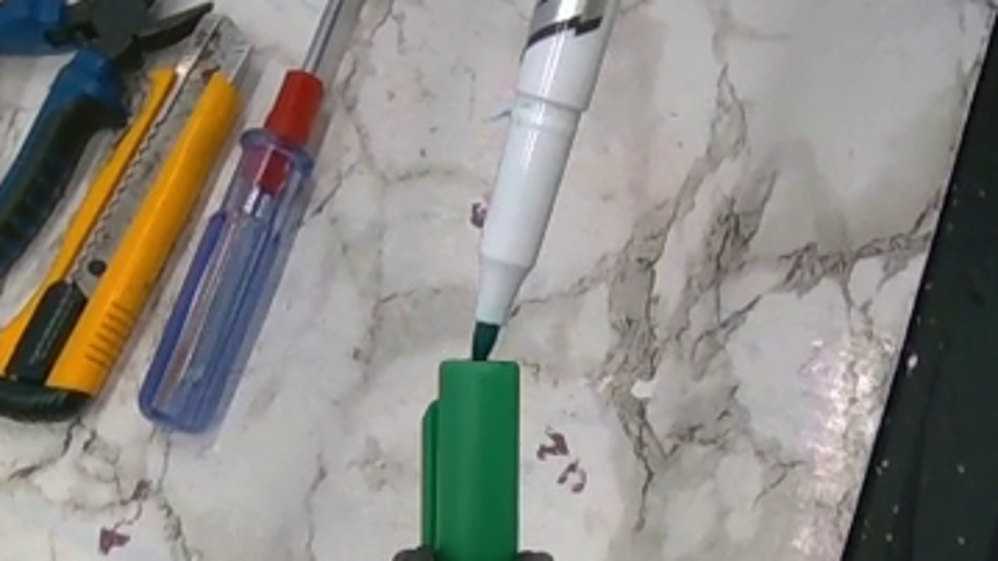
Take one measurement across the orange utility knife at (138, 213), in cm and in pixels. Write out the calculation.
Physical size ~ 14.0 cm
Edges: (5, 415), (248, 47)
Apparent size = sqrt((248 - 5)**2 + (415 - 47)**2) = 441 px
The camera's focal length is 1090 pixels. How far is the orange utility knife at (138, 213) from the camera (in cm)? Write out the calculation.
Distance from the camera = focal length * physical size / apparent size = 1090 * 14.0 / 441 = 34.6 cm
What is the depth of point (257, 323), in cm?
34.1
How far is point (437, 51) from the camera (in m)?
0.365
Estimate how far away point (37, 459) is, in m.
0.332
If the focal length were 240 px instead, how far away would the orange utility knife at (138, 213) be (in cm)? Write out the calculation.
Distance from the camera = focal length * physical size / apparent size = 240 * 14.0 / 441 = 7.6 cm
